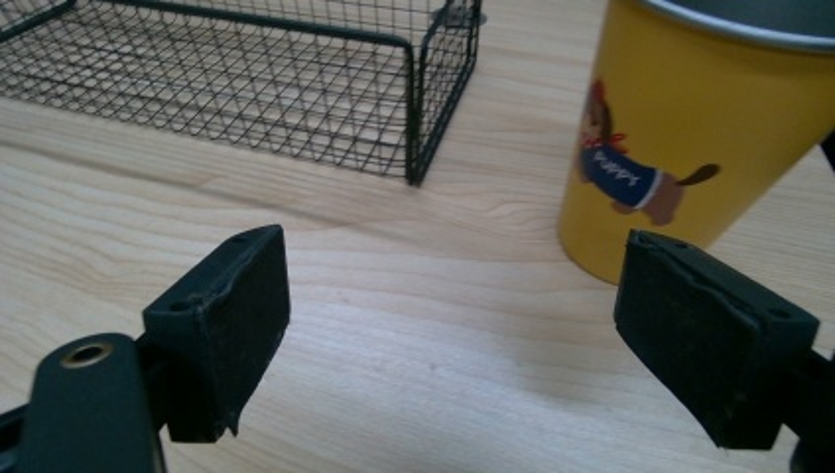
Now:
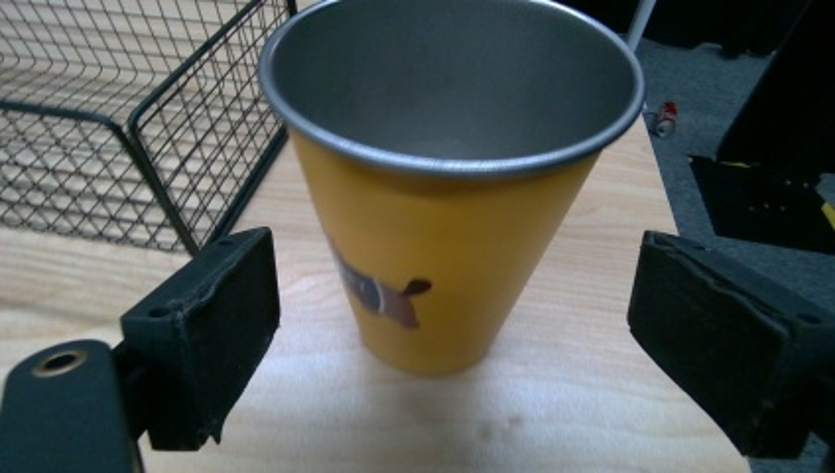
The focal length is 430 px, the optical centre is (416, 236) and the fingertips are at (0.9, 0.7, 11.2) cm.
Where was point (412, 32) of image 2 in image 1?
out of view
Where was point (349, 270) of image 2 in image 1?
[627, 166]
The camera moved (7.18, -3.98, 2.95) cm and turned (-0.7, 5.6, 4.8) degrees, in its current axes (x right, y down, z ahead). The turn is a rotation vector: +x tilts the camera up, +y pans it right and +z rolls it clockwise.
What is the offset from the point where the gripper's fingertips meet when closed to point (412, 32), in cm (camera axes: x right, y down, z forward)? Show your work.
Same point in image 1: out of view, so can't triangulate
Depth by eye ≈ 12.9 cm
Right of the camera = (x - centre x) × depth / focal length = (412 - 416) × 12.9 / 430 = -0.1 cm
Down from the camera = (y - centre y) × depth / focal length = (32 - 236) × 12.9 / 430 = -6.1 cm
From the fingertips = (right, down, depth) - fingertips = (-0.1, -6.1, 12.9) - (0.9, 0.7, 11.2) = (-1.0, -6.8, 1.7) cm
Between the fingers? no
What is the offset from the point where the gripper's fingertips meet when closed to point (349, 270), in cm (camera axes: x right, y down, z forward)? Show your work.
Same point in image 1: (627, 166)
Lens distortion: small
Without the rotation = (627, 166) rotated by (0.7, -5.6, -4.8) degrees = (571, 149)
Shift in x = 571 - 349 = 222 px
Pixels from centre = 571 - 416 = 155 px
Depth = (focal length × move right - pixels from centre × move ahead) / shift = (430 × 7.18 - 155 × 2.95) / 222 = (3087.4 - 457.25) / 222 = 2630.15 / 222 = 11.8 cm
Right of the camera = (x - centre x) × depth / focal length = (349 - 416) × 11.8 / 430 = -1.8 cm
Down from the camera = (y - centre y) × depth / focal length = (270 - 236) × 11.8 / 430 = 0.9 cm
From the fingertips = (right, down, depth) - fingertips = (-1.8, 0.9, 11.8) - (0.9, 0.7, 11.2) = (-2.7, 0.2, 0.6) cm
Between the fingers? maybe
